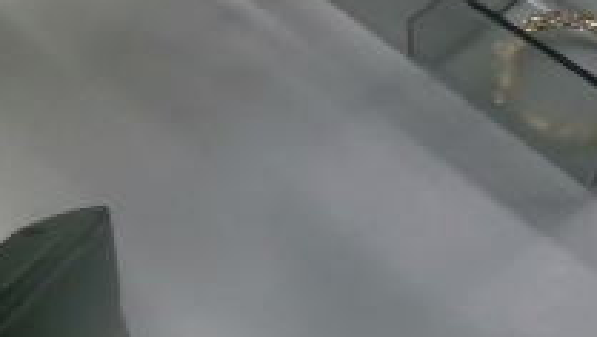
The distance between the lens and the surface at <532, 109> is fourteen centimetres.
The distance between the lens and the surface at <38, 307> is seven centimetres.
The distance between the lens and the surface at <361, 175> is seventeen centimetres.
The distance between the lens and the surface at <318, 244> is sixteen centimetres.
